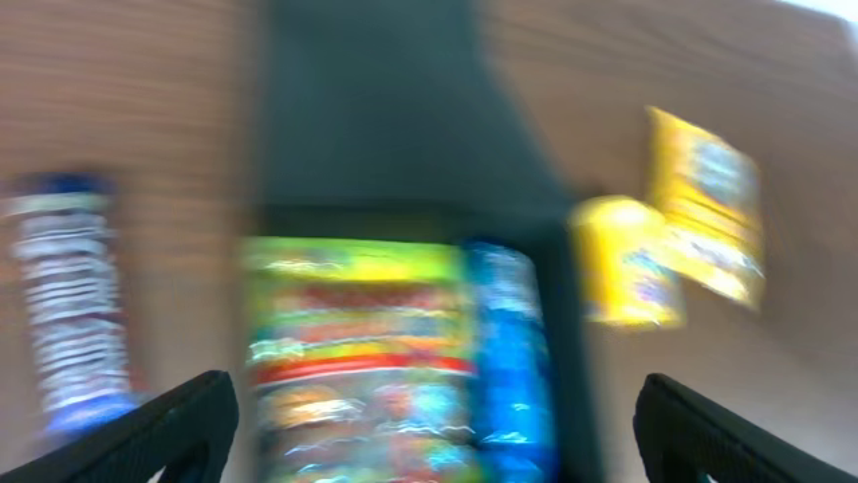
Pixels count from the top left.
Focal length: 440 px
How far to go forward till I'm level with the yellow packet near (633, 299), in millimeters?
Around 190 millimeters to go.

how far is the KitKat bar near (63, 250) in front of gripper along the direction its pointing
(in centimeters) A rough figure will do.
12 centimeters along the approach axis.

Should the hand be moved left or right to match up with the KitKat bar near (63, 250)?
Looks like left.

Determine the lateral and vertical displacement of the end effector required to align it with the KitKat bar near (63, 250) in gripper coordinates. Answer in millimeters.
The in-plane displacement from the gripper axis to the KitKat bar near (63, 250) amounts to 188 millimeters to the left and 28 millimeters down.

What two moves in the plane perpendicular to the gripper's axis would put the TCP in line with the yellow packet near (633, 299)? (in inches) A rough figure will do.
You'd move 6 inches to the right and 4 inches down.

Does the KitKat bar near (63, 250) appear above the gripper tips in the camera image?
Yes.

